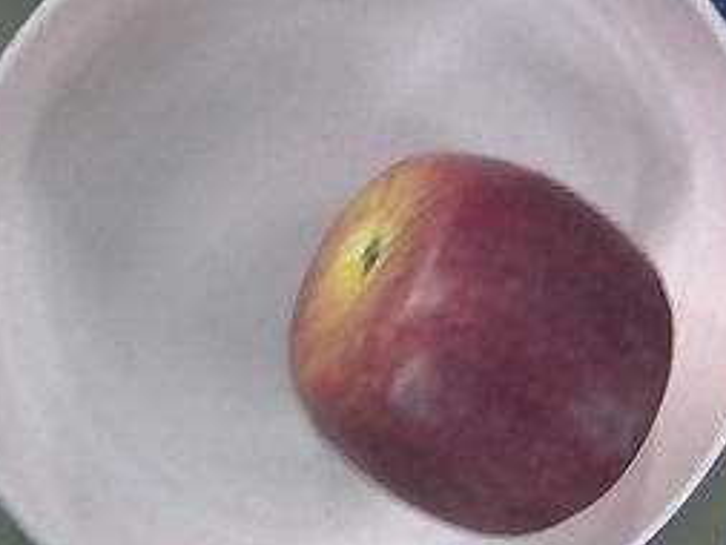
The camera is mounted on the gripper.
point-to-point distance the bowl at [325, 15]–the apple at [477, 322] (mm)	91
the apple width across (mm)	79
